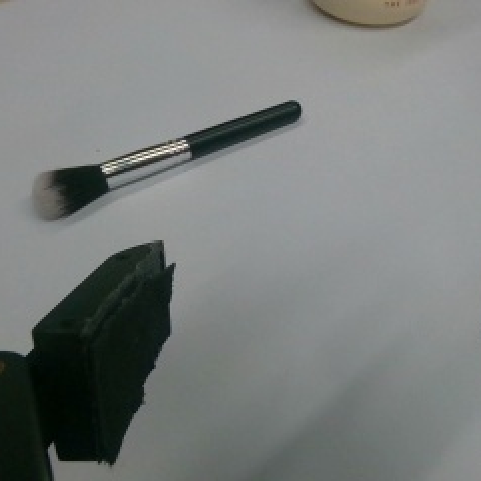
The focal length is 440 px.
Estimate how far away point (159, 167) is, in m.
0.229
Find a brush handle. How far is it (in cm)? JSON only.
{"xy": [233, 133], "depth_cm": 24.1}
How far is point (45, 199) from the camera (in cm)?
20.3
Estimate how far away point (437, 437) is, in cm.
15.4
